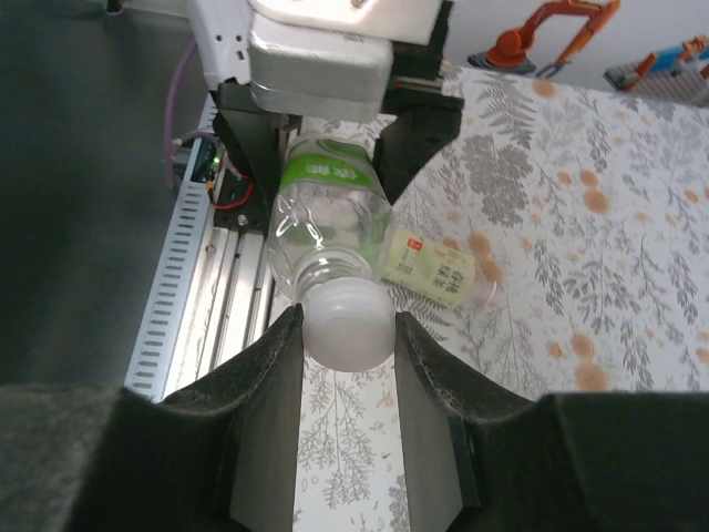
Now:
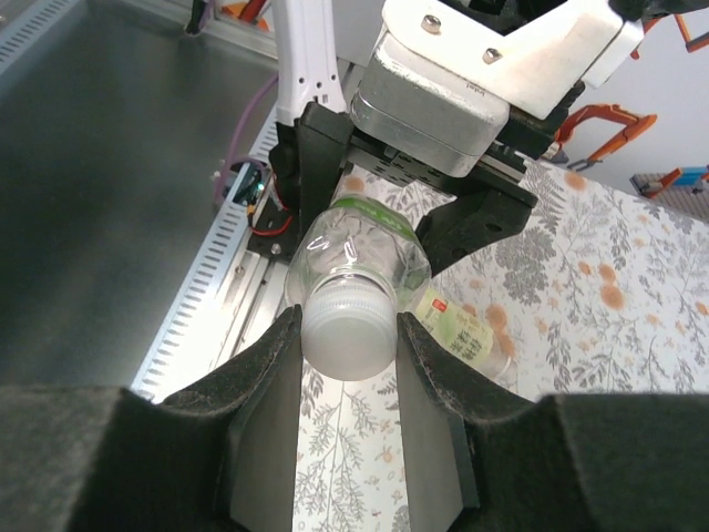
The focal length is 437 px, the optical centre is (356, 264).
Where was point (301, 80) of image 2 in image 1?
[219, 38]
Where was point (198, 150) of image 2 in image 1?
[146, 134]
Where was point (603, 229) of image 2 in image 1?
[579, 134]
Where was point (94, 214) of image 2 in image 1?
[53, 221]
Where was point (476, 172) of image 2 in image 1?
moved
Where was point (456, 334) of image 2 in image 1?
[436, 269]
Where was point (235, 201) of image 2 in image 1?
[193, 179]
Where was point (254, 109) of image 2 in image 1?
[195, 80]
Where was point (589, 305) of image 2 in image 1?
[574, 214]
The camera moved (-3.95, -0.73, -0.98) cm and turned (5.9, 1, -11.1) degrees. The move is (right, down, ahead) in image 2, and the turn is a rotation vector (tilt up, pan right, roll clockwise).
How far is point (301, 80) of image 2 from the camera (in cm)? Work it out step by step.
In image 1: (219, 38)
Lens distortion: small
Without the rotation = (219, 38) rotated by (-5.9, -1, 11.1) degrees = (257, 70)
Disparity in x = 257 − 301 = -44 px
Pixels from centre = 257 − 356 = -99 px
Depth = (focal length × move right − pixels from centre × move ahead) ÷ disparity = (437 × (-3.95) − (-99) × (-0.98)) ÷ (-44) = (-1726.15 − 97.02) ÷ (-44) = -1823.17 ÷ (-44) = 41.4 cm
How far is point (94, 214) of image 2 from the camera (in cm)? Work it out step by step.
In image 1: (53, 221)
Lens distortion: small
Without the rotation = (53, 221) rotated by (-5.9, -1, 11.1) degrees = (55, 207)
Disparity in x = 55 − 94 = -39 px
Pixels from centre = 55 − 356 = -301 px
Depth = (focal length × move right − pixels from centre × move ahead) ÷ disparity = (437 × (-3.95) − (-301) × (-0.98)) ÷ (-39) = (-1726.15 − 294.98) ÷ (-39) = -2021.13 ÷ (-39) = 51.8 cm
